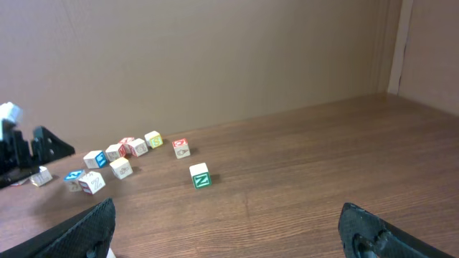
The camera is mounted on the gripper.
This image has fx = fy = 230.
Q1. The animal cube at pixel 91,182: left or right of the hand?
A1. left

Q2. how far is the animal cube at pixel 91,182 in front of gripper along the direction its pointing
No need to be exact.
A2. 28 centimetres

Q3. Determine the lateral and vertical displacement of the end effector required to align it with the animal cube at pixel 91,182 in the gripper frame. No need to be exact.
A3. 26 centimetres left, then 20 centimetres down

